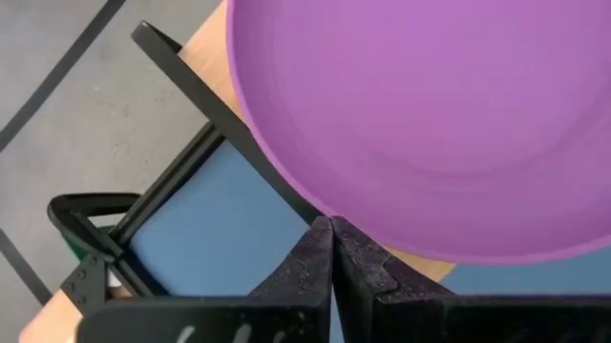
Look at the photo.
> Quick check: how far is pixel [107, 160] from pixel [37, 110]? (in millimeters) Just the number.
404
> Give me the depth of pixel [58, 206]. (in millimeters) Just the number.
325
> How far does pixel [346, 324] lie from the point of view of this shot? (in millimeters) Just the number.
87
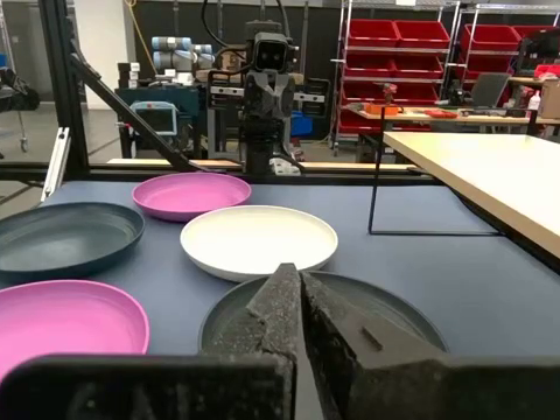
> Quick check: how far is pixel [28, 320] from pixel [89, 69]? (in millimeters) Just the number.
503
> Give me the depth of pixel [28, 320]. (in millimeters) Just the number.
327
> How far does pixel [89, 69] lie from the point of view of this shot? (in millimeters) Just the number.
662
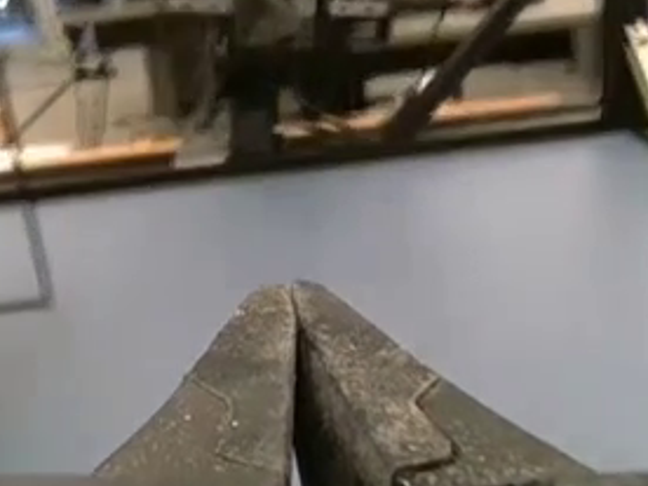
> Quick check: how far is pixel [602, 48] from pixel [451, 423]? (in millimeters) Just the number.
767
> Give me the depth of pixel [203, 85]. (in millimeters) Just the number.
742
> How far does pixel [451, 423] lie from the point of view of this shot? (in millimeters) Just the number.
67
